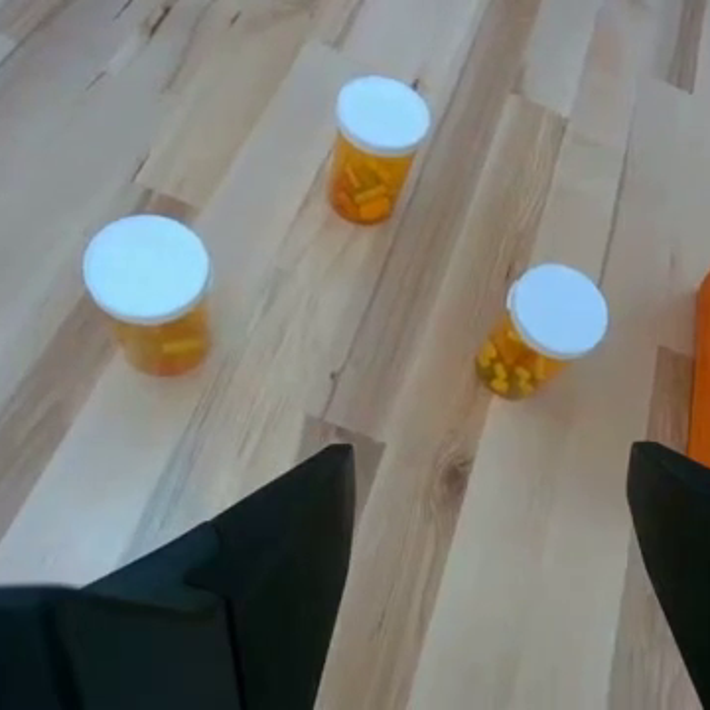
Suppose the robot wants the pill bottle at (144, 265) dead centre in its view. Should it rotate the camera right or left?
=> left
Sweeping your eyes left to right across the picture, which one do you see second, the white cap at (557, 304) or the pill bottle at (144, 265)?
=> the white cap
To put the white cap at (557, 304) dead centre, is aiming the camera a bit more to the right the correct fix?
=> yes
